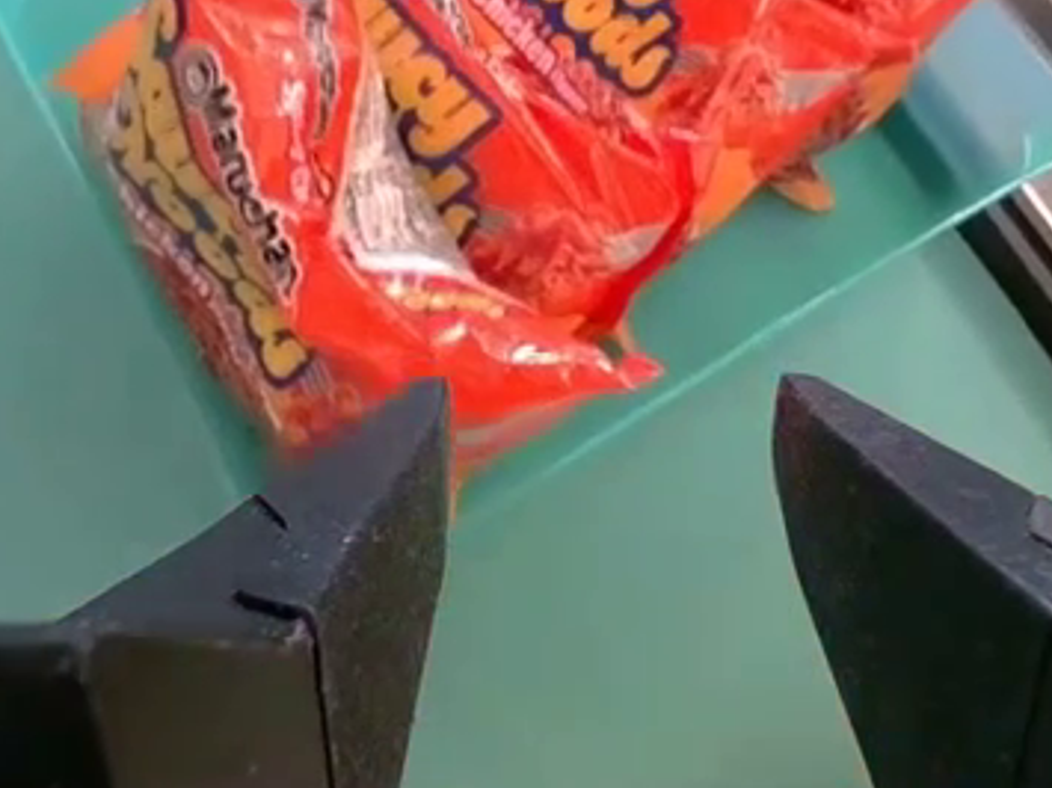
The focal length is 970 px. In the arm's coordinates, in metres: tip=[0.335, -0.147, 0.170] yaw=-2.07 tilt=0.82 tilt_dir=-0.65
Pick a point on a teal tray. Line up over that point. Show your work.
Teal tray: at (997, 122)
Spot straight below the gripper: (488, 606)
Error right in the picture ≈ 0.154 m
Error up in the picture ≈ 0.143 m
Picture right, in the arm's axes = (cos(yaw), sin(yaw)) = (cos(-2.07), sin(-2.07)) = (-0.479, -0.878)
Picture up, in the arm's axes = (-sin(yaw), cos(yaw)) = (0.878, -0.479)
Move = error right × picture right + error up × picture up = 0.154 × (-0.479, -0.878) + 0.143 × (0.878, -0.479) = (0.052, -0.204) m
New position = tip + move = (0.335, -0.147) + (0.052, -0.204) = (0.387, -0.351) m
Distance to move = √(0.052² + (-0.204)²) = 0.211 m
Lined up before moving (within 0.02 m)? 0.211 ≥ 0.02, so no
